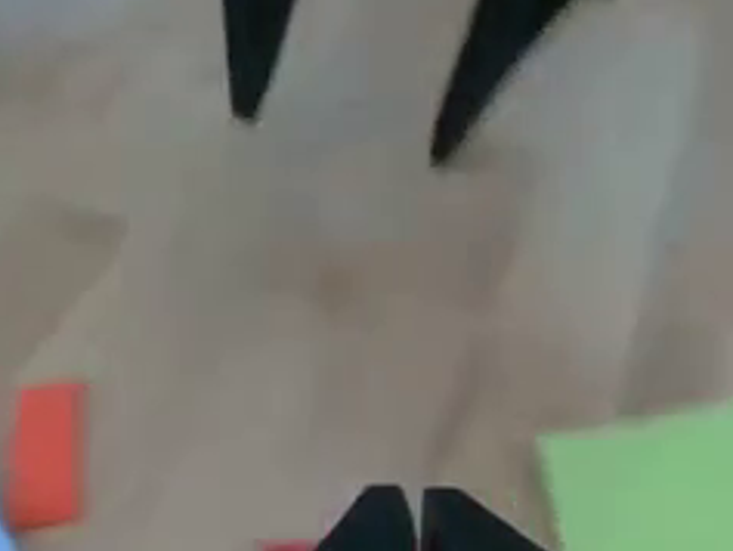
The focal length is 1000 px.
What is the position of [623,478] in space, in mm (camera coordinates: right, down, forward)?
(70, 56, 275)

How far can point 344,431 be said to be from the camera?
0.302 meters

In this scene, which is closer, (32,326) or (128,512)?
(128,512)

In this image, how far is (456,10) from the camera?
46.9cm

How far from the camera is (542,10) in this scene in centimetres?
30.0

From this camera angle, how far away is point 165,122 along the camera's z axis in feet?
1.385

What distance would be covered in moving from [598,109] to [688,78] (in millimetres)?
43

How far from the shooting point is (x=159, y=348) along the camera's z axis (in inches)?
13.03

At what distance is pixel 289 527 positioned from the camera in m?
0.280

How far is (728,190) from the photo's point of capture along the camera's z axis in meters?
0.371

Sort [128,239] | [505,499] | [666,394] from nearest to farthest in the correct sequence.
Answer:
1. [505,499]
2. [666,394]
3. [128,239]

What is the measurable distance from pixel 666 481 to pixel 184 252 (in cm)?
18.6

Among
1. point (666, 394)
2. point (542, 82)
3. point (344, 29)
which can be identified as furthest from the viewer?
point (344, 29)

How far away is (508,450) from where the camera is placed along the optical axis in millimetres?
294

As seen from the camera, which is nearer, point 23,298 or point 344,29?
point 23,298

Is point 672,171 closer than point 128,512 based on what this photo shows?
No

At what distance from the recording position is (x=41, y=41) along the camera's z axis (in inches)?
18.72

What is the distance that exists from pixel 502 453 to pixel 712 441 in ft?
0.191

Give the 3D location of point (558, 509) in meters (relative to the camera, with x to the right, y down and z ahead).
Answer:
(0.052, 0.064, 0.272)

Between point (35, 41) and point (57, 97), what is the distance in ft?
0.171

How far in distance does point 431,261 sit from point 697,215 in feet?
0.317

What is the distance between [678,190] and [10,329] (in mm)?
243

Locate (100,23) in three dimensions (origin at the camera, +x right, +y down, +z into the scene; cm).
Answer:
(-12.7, -11.9, 48.3)
